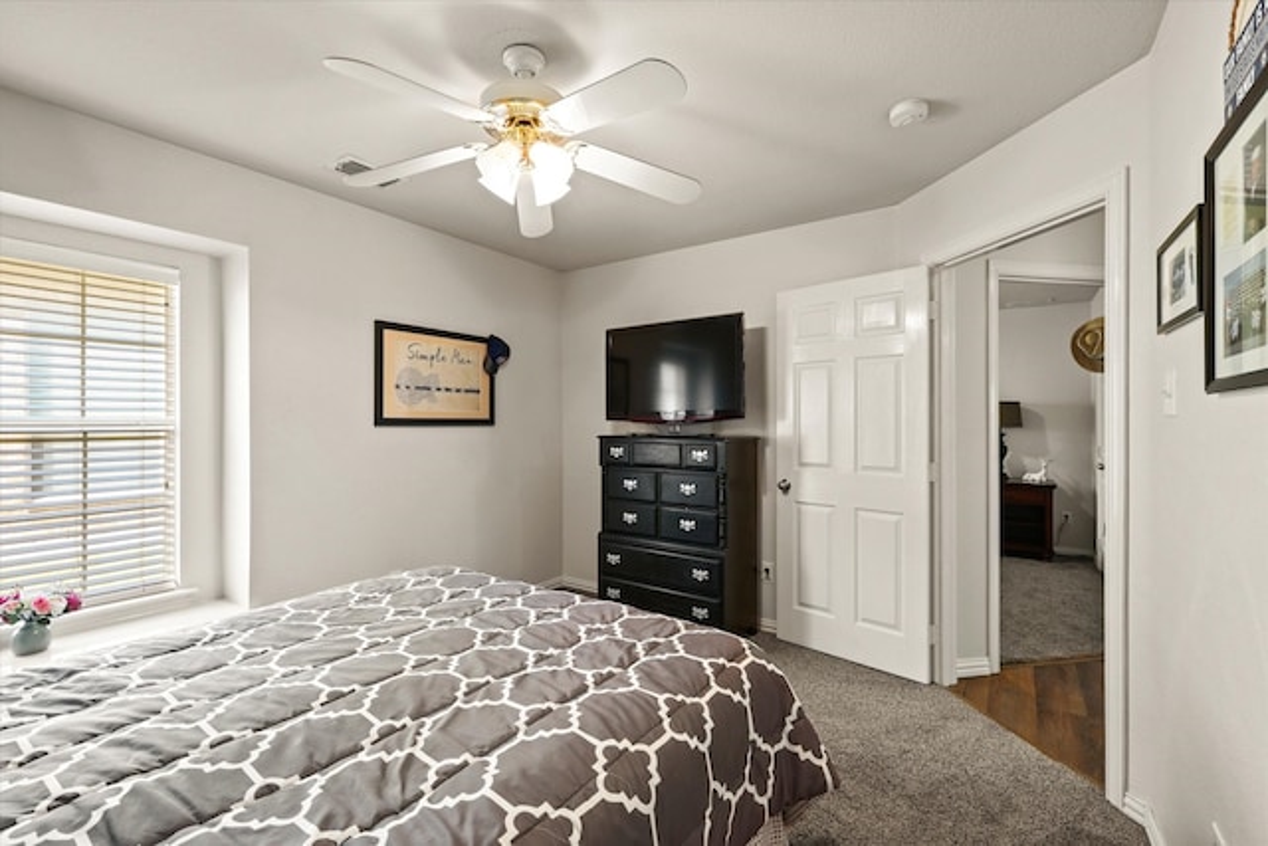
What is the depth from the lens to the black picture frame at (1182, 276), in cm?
152.1
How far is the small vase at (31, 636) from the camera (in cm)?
221.7
